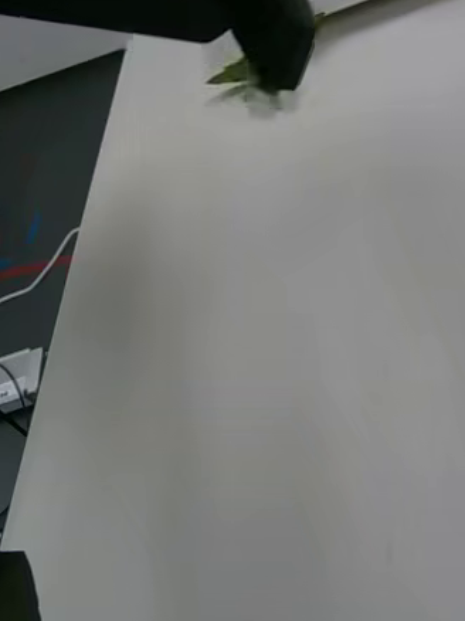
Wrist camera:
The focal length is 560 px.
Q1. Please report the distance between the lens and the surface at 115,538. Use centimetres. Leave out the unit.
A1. 30.2

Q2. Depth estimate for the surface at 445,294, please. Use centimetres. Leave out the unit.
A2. 31.1

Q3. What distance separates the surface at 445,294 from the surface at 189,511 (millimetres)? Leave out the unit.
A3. 184

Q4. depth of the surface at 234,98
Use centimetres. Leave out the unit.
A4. 50.9

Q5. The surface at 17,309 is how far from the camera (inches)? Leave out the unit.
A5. 65.4

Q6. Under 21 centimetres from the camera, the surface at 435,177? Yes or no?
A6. no

